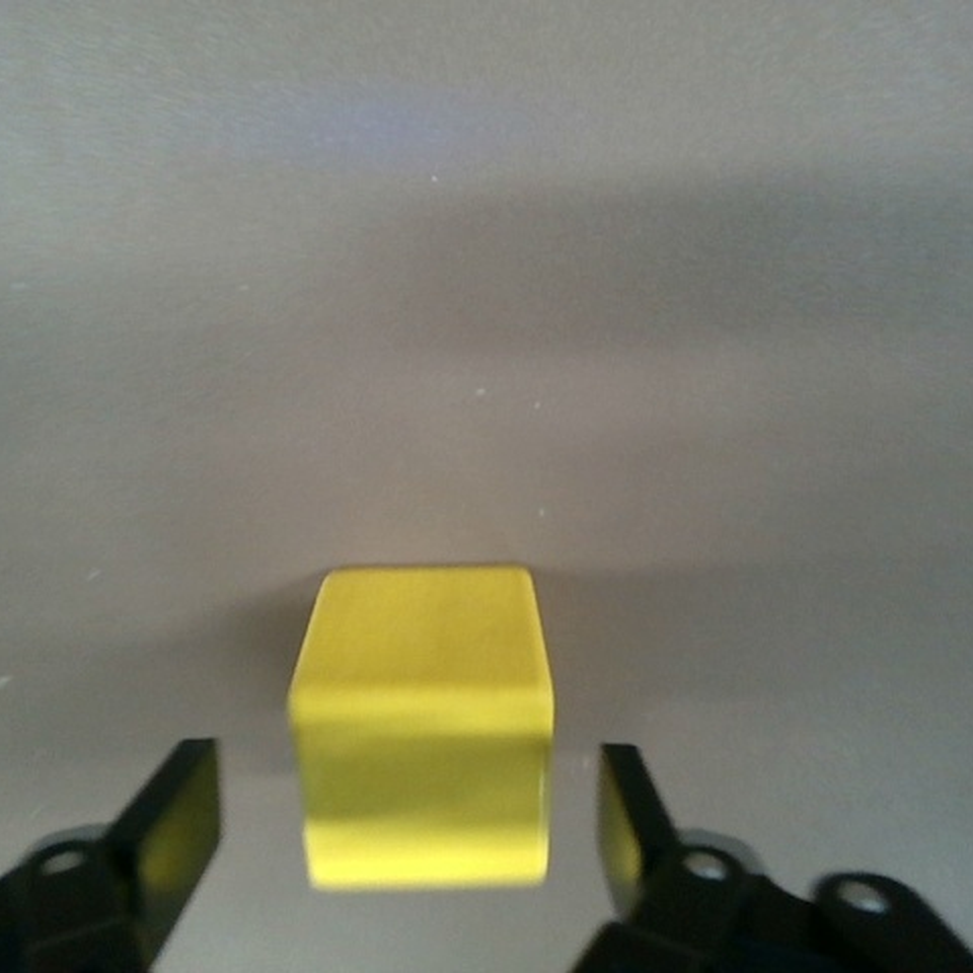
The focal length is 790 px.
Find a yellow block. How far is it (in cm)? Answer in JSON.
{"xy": [418, 704], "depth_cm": 14.7}
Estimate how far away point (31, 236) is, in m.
0.159
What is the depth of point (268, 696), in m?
0.204
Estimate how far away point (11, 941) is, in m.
0.099
